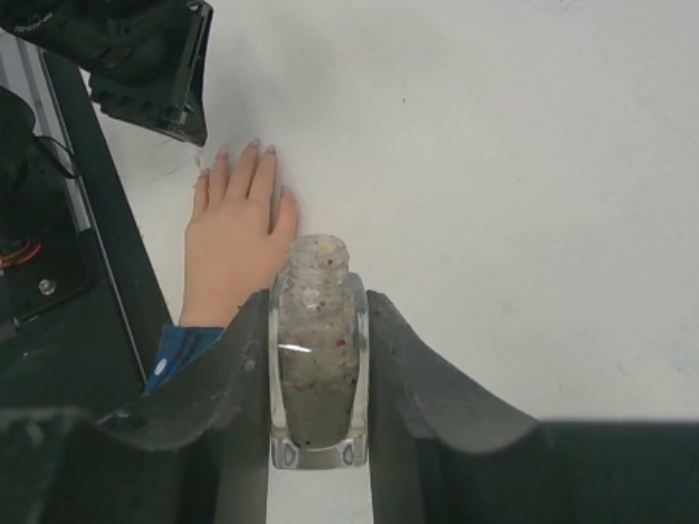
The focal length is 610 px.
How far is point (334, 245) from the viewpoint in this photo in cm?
12.7

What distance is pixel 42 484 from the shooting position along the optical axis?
0.036m

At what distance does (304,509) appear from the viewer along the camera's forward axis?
1.313 feet

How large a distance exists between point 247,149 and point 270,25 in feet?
0.641

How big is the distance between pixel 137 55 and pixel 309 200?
19.4 cm

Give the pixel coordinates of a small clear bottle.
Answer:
(316,377)

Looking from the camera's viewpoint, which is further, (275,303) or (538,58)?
(538,58)

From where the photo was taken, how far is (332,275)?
125mm

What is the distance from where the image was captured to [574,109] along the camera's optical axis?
542 mm

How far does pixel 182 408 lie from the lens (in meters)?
0.080

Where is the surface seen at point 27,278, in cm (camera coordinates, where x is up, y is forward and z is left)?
(-1.4, 50.8, 27.7)

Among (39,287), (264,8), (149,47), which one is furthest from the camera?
(264,8)

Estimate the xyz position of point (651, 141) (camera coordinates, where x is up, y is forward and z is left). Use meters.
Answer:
(0.102, 0.514, -0.255)

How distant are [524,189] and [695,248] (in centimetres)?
13.3

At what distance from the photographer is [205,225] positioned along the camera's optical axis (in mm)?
477

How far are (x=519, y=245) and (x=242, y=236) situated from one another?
0.218 metres

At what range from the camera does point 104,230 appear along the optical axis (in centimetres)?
54.0

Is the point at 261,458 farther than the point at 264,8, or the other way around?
the point at 264,8
